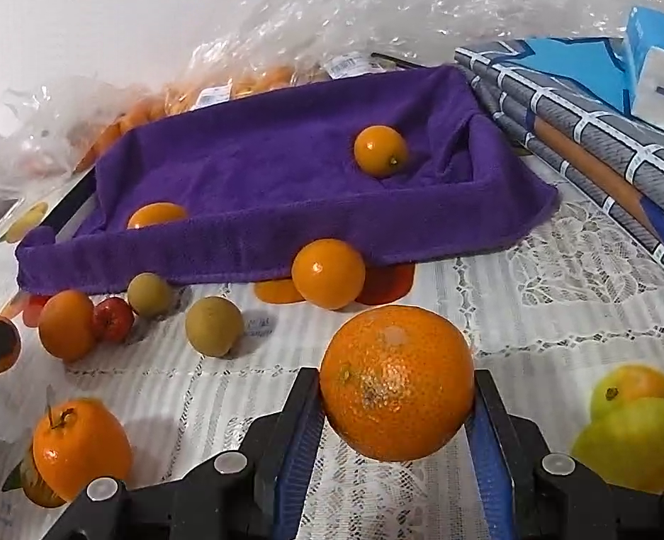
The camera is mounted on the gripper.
1. Tell which is farther away: pixel (582, 380) or pixel (280, 395).
In terms of distance to the camera, between pixel (582, 380) and pixel (280, 395) the larger belongs to pixel (280, 395).
2. Tell which is farther away: pixel (370, 31) or pixel (113, 463).
In terms of distance to the camera, between pixel (370, 31) and pixel (113, 463) the larger belongs to pixel (370, 31).
3. Tell which is farther away: pixel (217, 510) or pixel (375, 118).
In terms of distance to the camera, between pixel (217, 510) and pixel (375, 118) the larger belongs to pixel (375, 118).
